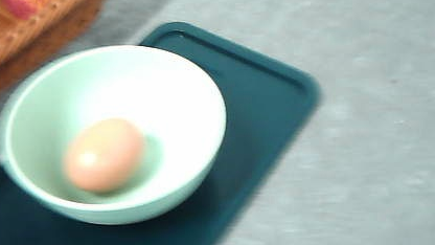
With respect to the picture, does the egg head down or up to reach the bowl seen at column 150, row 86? up
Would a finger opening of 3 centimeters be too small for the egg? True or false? true
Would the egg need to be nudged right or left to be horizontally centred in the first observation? right
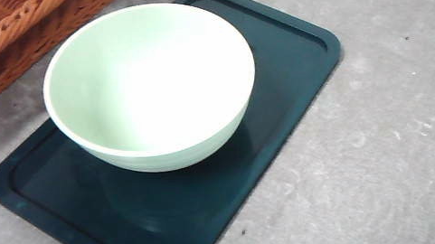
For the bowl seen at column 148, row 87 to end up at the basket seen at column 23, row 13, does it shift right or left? left
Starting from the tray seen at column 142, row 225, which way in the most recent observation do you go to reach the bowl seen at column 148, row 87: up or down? up
